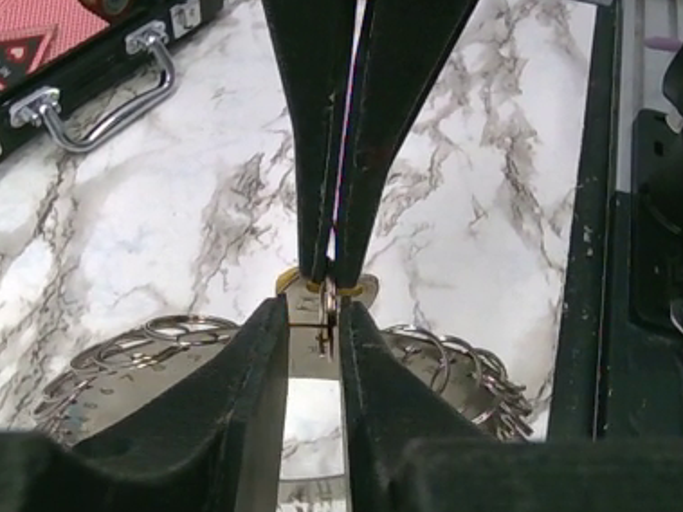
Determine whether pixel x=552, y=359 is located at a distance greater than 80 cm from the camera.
no
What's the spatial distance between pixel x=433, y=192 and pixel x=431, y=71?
34.6 cm
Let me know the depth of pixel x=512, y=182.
47.3 cm
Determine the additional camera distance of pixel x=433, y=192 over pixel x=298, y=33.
34.5 cm
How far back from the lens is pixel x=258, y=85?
50.7 cm
